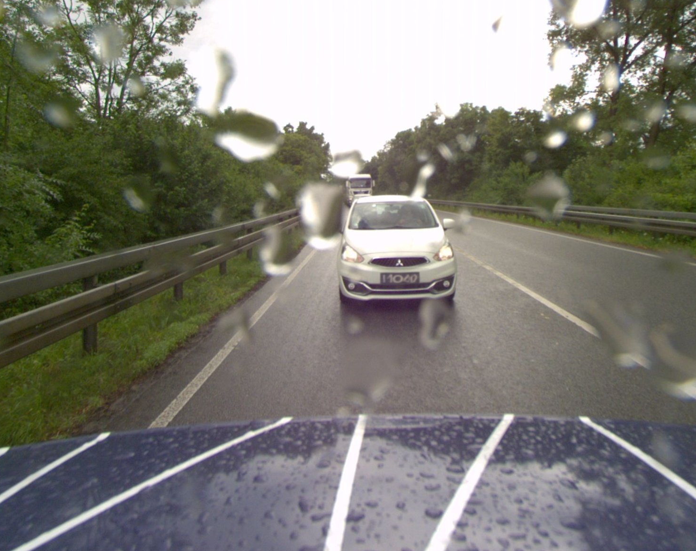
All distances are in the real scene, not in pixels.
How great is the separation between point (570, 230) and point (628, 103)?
59.3 feet

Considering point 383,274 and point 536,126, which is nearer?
point 383,274

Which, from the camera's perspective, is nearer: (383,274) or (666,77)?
(383,274)

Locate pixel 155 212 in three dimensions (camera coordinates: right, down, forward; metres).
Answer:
(-4.60, -1.53, 10.35)

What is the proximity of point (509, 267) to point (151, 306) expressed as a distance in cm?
703

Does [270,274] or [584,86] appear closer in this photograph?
[270,274]

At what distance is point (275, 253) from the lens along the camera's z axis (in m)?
11.3

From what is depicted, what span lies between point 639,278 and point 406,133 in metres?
71.0

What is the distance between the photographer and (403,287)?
5607 mm

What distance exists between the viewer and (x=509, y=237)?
554 inches

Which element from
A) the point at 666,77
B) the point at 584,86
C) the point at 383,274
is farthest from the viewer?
the point at 584,86

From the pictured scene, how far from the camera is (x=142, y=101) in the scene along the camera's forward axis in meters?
14.1

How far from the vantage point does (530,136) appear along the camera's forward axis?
3077 centimetres

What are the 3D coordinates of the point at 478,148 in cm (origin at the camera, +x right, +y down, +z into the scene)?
(1334, -1282, 4191)

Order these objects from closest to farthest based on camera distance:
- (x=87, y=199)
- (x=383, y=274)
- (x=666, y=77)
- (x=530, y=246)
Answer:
(x=383, y=274), (x=87, y=199), (x=530, y=246), (x=666, y=77)

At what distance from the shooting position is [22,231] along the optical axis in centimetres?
565

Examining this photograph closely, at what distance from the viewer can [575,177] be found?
18.8m

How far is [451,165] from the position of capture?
40087 mm

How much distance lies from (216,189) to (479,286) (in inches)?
316

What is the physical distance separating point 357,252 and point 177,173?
253 inches

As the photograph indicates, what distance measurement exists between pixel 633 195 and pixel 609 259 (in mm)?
5986

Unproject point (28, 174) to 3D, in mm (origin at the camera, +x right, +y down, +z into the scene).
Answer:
(-5137, -1631, 6939)

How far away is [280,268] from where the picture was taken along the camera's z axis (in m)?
9.57
